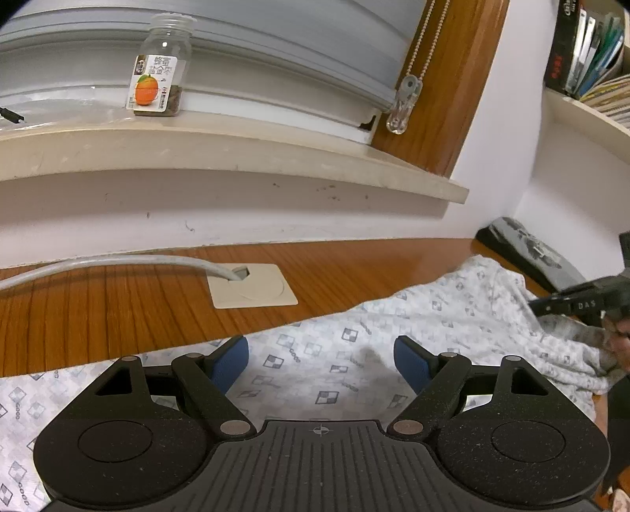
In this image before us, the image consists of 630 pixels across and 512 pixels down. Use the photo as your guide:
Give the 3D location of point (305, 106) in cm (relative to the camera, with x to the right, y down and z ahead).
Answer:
(-2.3, -20.3, 33.4)

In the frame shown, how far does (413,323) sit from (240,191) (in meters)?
0.184

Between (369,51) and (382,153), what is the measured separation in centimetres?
14.7

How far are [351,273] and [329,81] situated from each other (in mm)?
229

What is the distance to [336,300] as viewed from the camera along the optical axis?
0.840ft

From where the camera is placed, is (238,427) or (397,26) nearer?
(238,427)

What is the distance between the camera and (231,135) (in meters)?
0.176

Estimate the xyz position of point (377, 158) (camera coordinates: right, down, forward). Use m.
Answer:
(0.061, -0.120, 0.309)

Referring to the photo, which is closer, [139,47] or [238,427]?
[238,427]

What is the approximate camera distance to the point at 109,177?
0.172 m

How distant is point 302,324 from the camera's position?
19.7 cm

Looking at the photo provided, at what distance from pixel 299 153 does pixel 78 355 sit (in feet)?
0.690

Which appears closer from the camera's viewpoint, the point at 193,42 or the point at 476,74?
the point at 193,42

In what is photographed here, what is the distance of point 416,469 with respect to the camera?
45 mm

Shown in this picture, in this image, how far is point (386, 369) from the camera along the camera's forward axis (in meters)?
0.164

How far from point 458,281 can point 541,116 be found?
0.704 meters

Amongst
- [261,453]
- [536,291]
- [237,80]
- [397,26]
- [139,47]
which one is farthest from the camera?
[536,291]

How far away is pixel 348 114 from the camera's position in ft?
1.241

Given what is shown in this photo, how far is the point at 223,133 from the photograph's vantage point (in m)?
0.173

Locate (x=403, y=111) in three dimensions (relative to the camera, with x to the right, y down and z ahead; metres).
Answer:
(0.112, -0.216, 0.359)

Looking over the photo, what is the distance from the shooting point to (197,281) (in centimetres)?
21.6

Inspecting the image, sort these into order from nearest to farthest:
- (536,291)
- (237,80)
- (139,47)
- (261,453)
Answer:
1. (261,453)
2. (139,47)
3. (237,80)
4. (536,291)

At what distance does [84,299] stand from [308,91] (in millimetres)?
326
